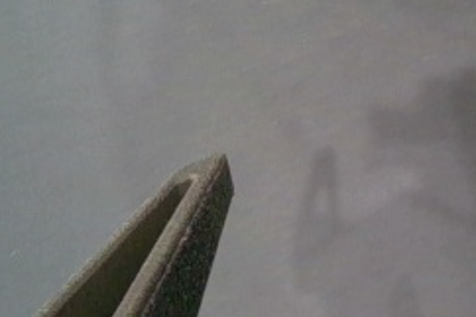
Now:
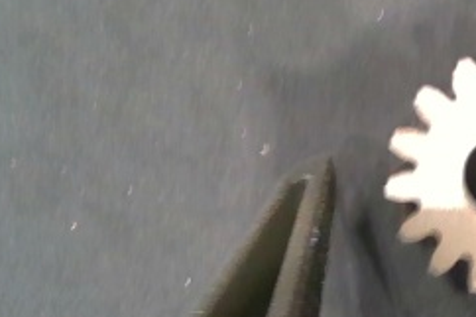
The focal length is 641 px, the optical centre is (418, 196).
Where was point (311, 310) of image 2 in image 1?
on the gripper
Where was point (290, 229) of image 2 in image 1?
on the gripper
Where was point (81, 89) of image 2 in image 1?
out of view
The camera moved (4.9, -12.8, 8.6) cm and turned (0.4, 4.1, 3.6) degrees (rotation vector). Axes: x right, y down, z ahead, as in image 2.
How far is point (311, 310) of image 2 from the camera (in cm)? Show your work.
In image 1: it moves with the camera, so can't triangulate
Depth by eye ≈ 9.4 cm
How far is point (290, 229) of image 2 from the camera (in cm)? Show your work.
In image 1: it moves with the camera, so can't triangulate
Depth by eye ≈ 10.5 cm
